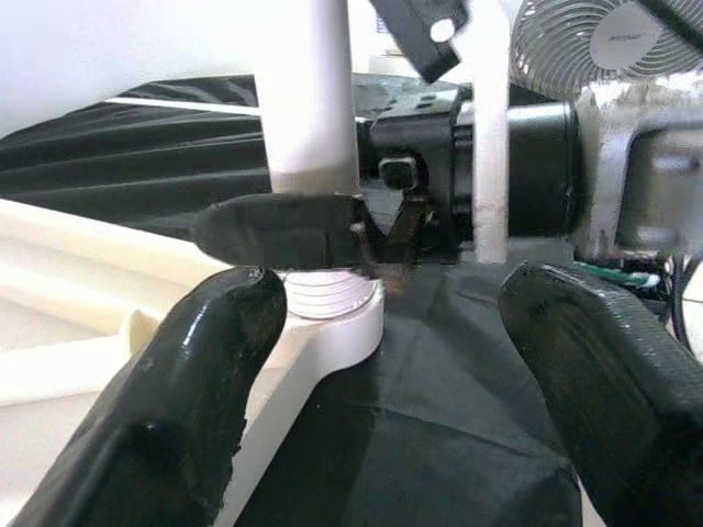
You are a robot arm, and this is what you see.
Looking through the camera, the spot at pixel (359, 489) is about 182 millimetres away.
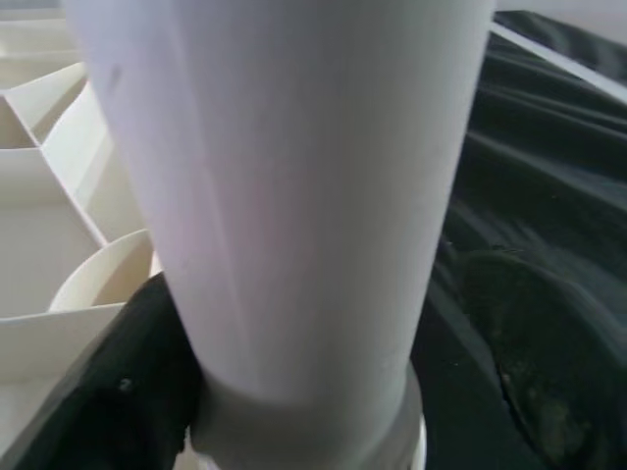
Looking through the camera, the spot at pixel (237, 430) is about 67 millimetres away.
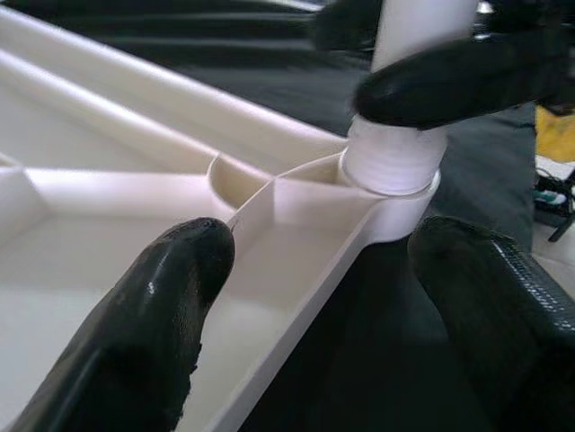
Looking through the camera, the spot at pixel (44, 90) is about 265 millimetres away.
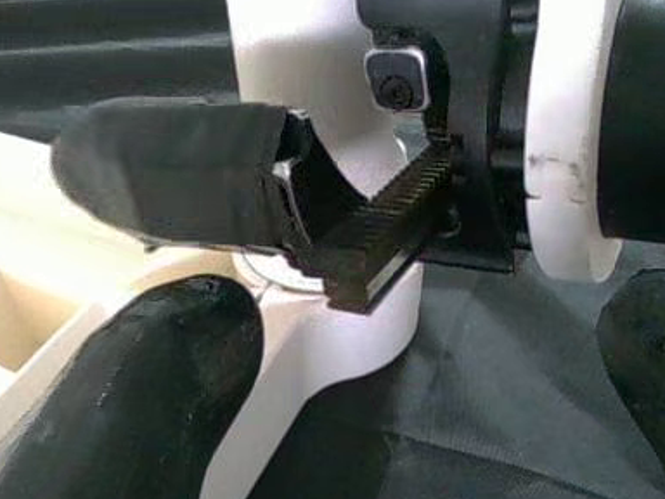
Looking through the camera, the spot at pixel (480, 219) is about 118 millimetres away.
